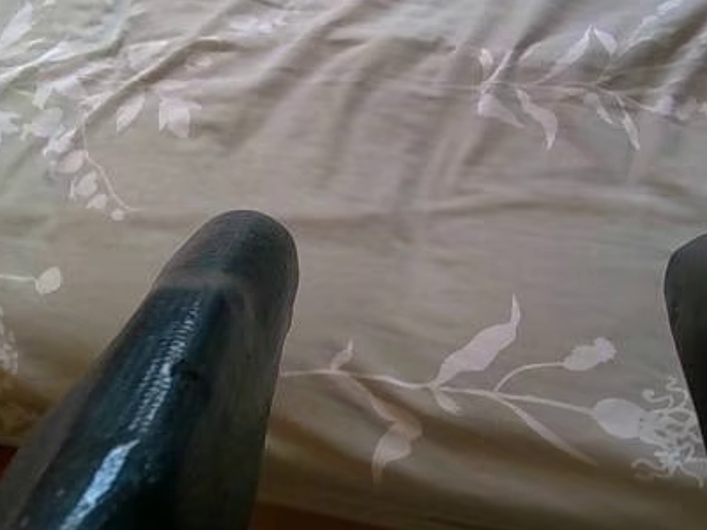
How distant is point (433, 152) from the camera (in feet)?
1.62

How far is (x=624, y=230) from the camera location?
0.44m

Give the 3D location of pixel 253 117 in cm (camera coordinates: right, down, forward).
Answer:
(-7.5, -11.2, 54.2)

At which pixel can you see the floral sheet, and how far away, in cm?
(444, 98), 50.6 cm

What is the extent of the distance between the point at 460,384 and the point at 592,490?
0.10 meters

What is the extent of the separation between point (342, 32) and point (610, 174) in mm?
238

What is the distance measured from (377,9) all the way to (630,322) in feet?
1.02

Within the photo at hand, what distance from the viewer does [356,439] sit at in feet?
1.50

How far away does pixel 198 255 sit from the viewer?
8.7cm

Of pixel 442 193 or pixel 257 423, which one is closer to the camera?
pixel 257 423

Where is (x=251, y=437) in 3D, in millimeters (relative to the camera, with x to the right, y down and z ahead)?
(-11, 19, 82)

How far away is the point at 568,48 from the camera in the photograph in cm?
49.3

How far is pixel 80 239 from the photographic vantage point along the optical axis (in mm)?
543

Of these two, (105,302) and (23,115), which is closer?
(105,302)

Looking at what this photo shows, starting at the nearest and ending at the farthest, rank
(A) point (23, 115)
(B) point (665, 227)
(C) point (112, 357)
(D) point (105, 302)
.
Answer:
(C) point (112, 357) → (B) point (665, 227) → (D) point (105, 302) → (A) point (23, 115)

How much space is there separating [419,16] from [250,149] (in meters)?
0.17

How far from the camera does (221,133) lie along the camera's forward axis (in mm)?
544

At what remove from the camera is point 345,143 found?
514 millimetres
